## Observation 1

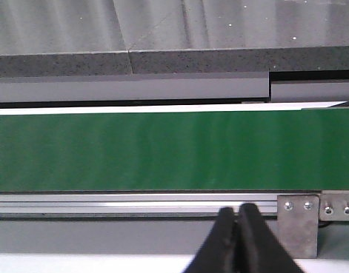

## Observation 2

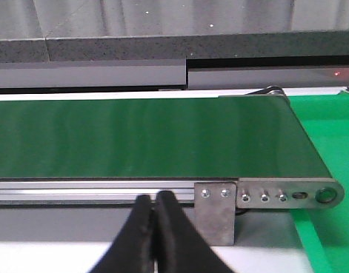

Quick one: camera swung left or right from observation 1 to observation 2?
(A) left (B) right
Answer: B
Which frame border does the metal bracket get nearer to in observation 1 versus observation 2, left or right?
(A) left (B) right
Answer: B
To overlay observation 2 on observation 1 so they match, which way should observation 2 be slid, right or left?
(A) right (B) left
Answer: A
